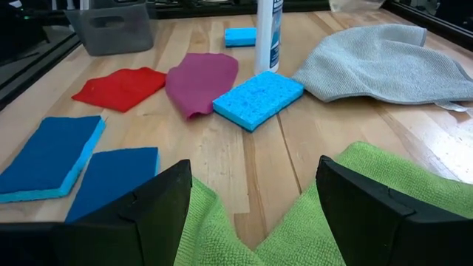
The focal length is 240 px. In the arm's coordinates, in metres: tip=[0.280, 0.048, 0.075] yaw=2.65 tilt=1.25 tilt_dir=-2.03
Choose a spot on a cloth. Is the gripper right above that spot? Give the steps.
Cloth: at (284, 245)
Where the gripper would land: (261, 249)
Gap right in the picture: about 0.016 m
Gap up in the picture: about 0.003 m
Picture right, in the arm's axes = (cos(yaw), sin(yaw)) = (cos(2.65), sin(2.65)) = (-0.882, 0.472)
Picture up, in the arm's axes = (-sin(yaw), cos(yaw)) = (-0.472, -0.882)
Move = gap right * picture right + gap up * picture up = 0.016 * (-0.882, 0.472) + 0.003 * (-0.472, -0.882) = (-0.016, 0.005) m
Goal = tip + move = (0.280, 0.048) + (-0.016, 0.005) = (0.264, 0.053) m
Length of the move = sqrt((-0.016)^2 + 0.005^2) = 0.017 m
Lined up (within 0.02 m)? 0.017 < 0.02, so yes
